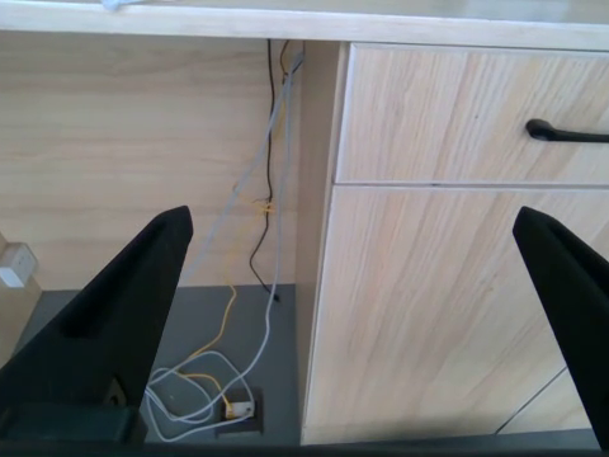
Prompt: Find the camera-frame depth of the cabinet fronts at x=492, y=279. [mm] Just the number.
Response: 500

